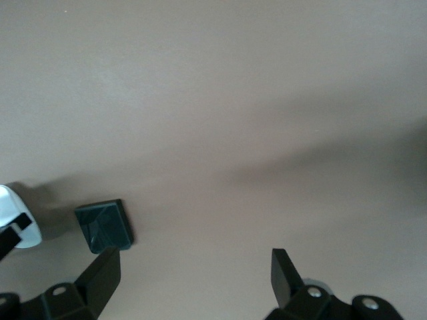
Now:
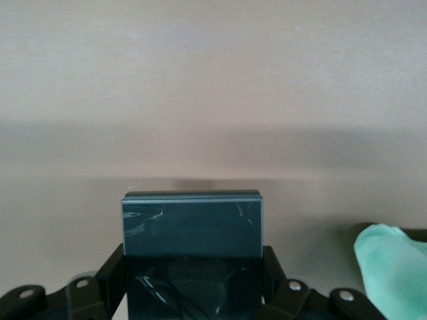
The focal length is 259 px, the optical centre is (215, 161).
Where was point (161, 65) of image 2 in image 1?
[321, 58]
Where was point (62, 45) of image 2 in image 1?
[268, 65]
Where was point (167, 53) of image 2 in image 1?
[323, 51]
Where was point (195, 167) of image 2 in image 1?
[349, 108]
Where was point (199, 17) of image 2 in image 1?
[337, 26]
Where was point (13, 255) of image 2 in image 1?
[255, 188]
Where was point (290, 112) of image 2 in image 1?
[399, 60]
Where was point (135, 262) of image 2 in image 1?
moved
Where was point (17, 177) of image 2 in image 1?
[253, 143]
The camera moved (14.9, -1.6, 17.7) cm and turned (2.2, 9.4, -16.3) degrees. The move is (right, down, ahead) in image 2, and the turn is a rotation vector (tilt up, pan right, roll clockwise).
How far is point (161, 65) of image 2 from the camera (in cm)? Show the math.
Match in image 1: (321, 58)
Lens distortion: small
Without the rotation = (321, 58) rotated by (-2.2, -9.4, 16.3) degrees = (295, 100)
Parallax in x = 295 - 161 = 134 px
Pixels from centre = 295 - 215 = 80 px
Depth = (focal length * move right - pixels from centre * move ahead) / parallax = (259 * 14.9 - 80 * 17.7) / 134 = (3859.1 - 1416) / 134 = 2443.1 / 134 = 18.2 cm
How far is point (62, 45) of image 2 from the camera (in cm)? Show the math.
Match in image 1: (268, 65)
Lens distortion: small
Without the rotation = (268, 65) rotated by (-2.2, -9.4, 16.3) degrees = (247, 91)
Parallax in x = 247 - 62 = 185 px
Pixels from centre = 247 - 215 = 32 px
Depth = (focal length * move right - pixels from centre * move ahead) / parallax = (259 * 14.9 - 32 * 17.7) / 185 = (3859.1 - 566.4) / 185 = 3292.7 / 185 = 17.8 cm
